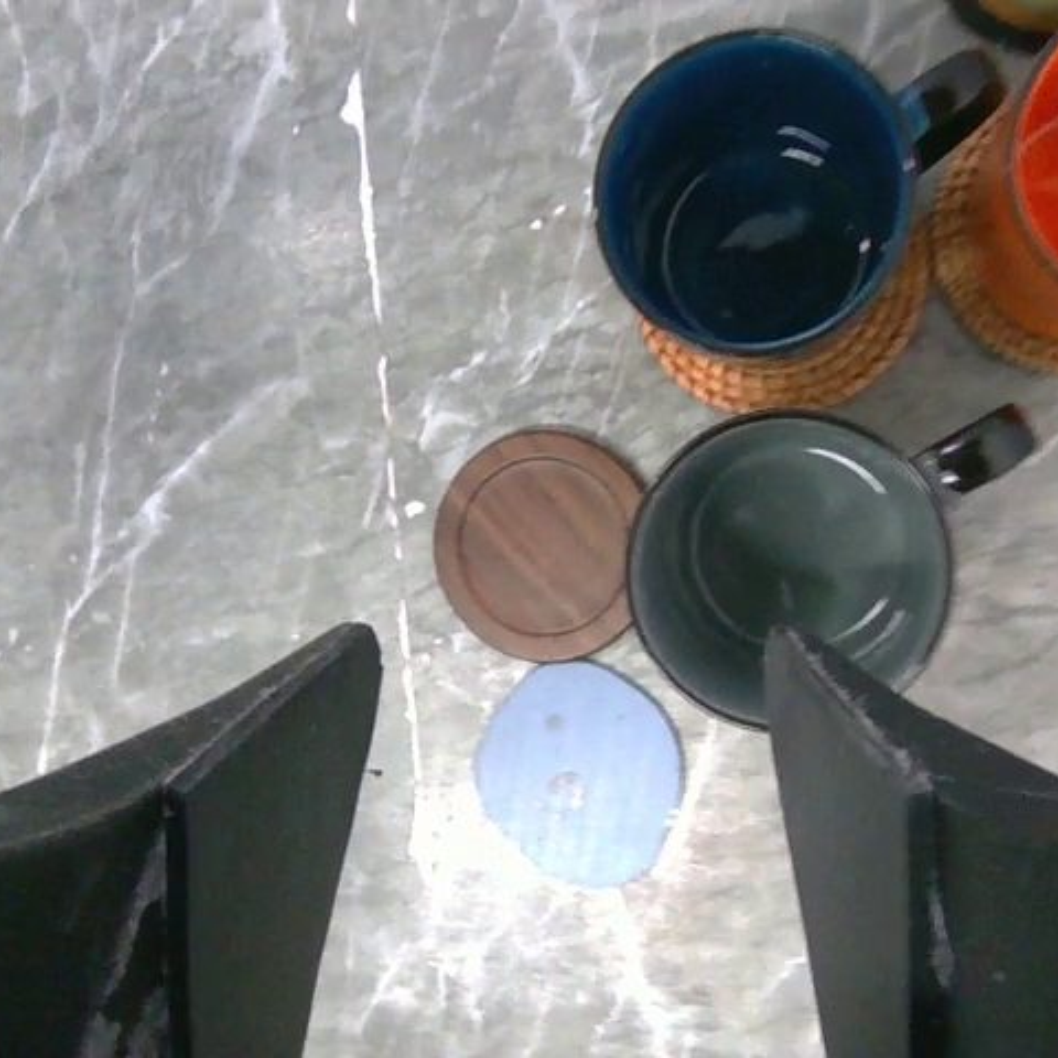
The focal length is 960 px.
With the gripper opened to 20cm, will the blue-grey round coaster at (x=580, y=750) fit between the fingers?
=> Yep.
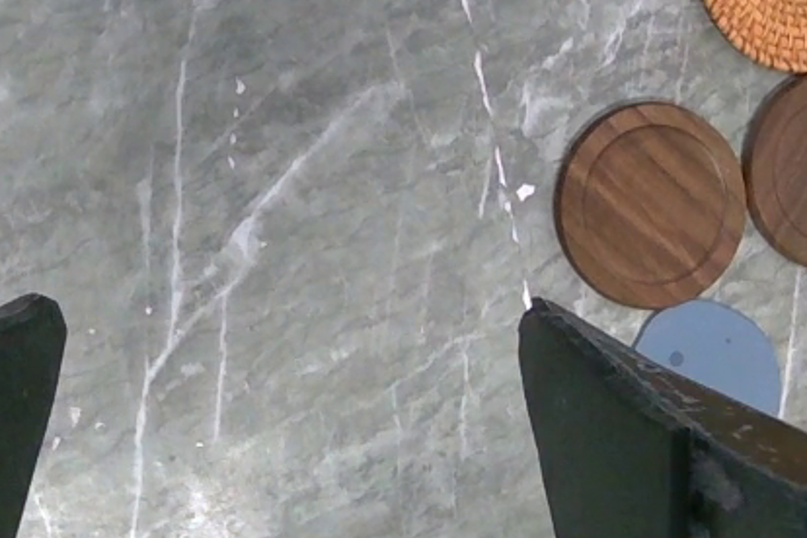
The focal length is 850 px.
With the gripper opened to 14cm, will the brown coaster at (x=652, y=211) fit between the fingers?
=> Yep.
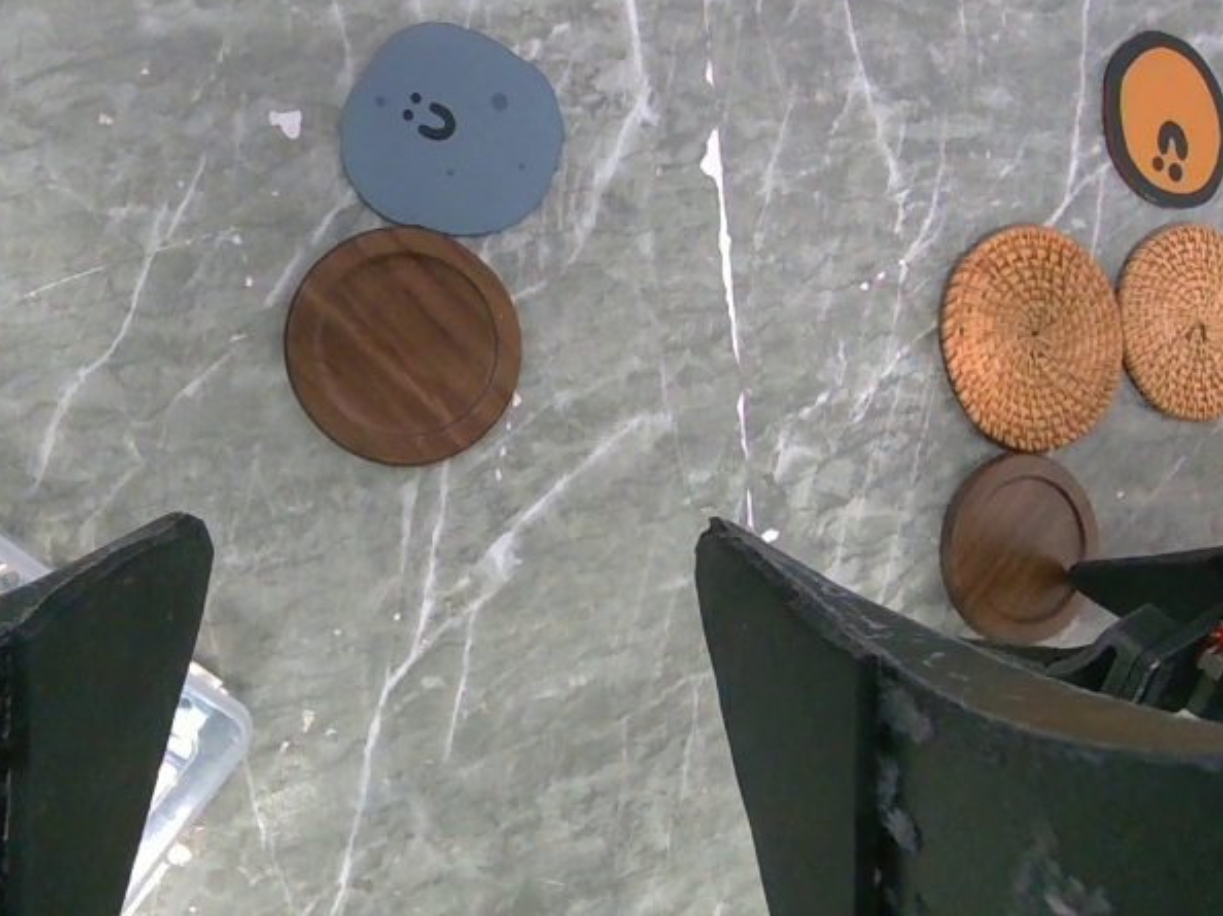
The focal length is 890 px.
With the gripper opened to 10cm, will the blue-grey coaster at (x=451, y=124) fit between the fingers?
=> Yep.
